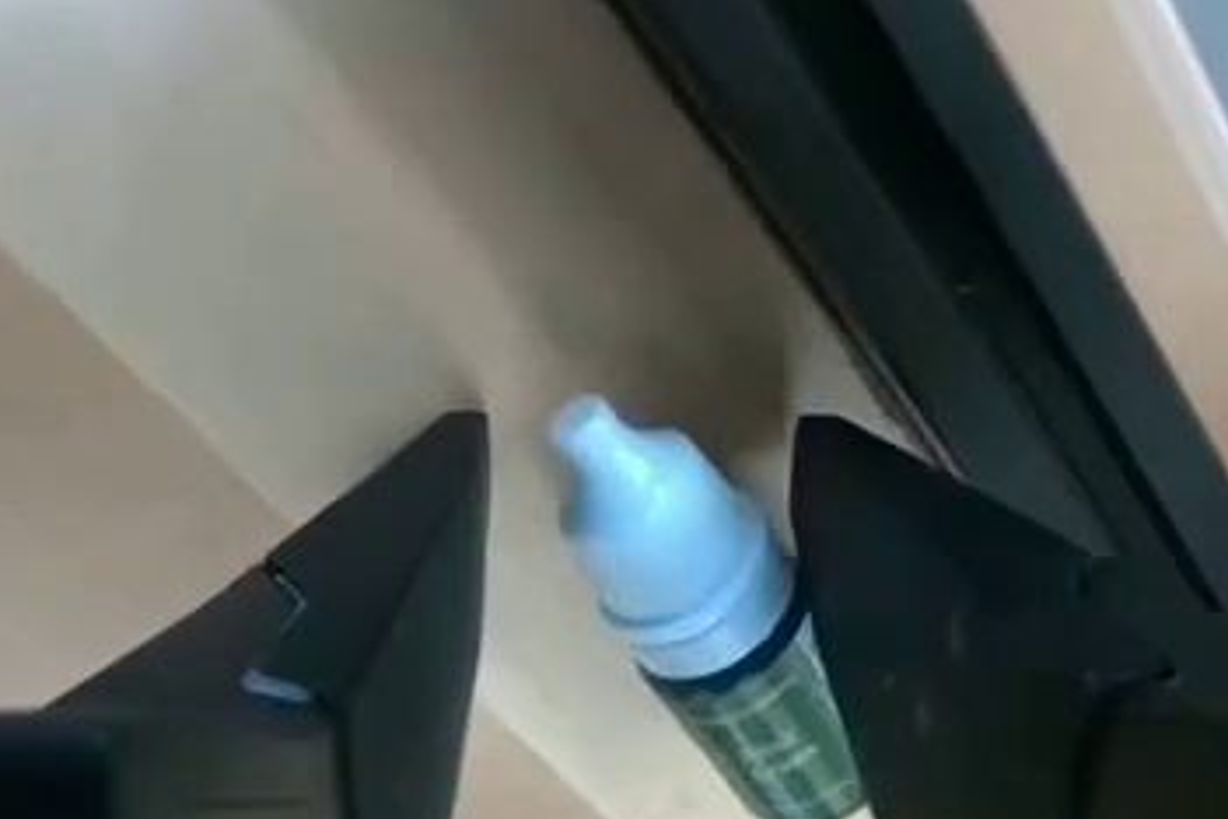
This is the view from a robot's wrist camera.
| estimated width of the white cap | 1.5 centimetres. |
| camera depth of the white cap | 10.1 centimetres. |
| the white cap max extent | 2.8 centimetres. |
